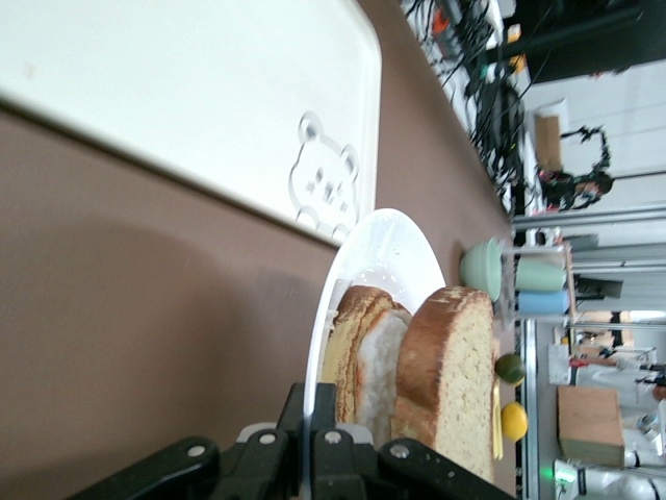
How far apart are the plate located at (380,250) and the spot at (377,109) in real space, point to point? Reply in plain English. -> Around 289 mm.
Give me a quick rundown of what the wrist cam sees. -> The view is turned sideways, with black gripper fingers at the edge next to a white dish holding thick pieces of bread on a brown tabletop. A white board or tray with a cartoon bear drawing is nearby. In the background there are pastel containers, a tangle of cables, a cardboard box and what looks like a lab or workshop.
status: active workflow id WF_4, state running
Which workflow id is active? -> WF_4
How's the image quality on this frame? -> It's a bit soft and hazy, with a bright, washed-out background.
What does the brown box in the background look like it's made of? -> It looks like cardboard.
